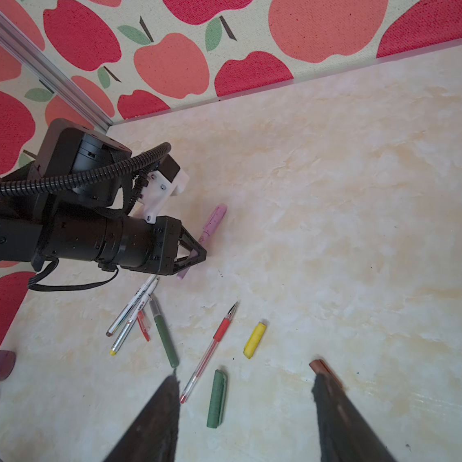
[INFO] left or right from the fingertips to the lilac pen at x=219, y=213: Left
[INFO] the green pen at x=153, y=301 lateral position vs fingertips: 14.5 cm to the left
[INFO] remaining stroke from the fingertips to the lilac pen at x=219, y=213: 36.7 cm
[INFO] the green pen at x=153, y=301 axial distance ahead of gripper: 28.9 cm
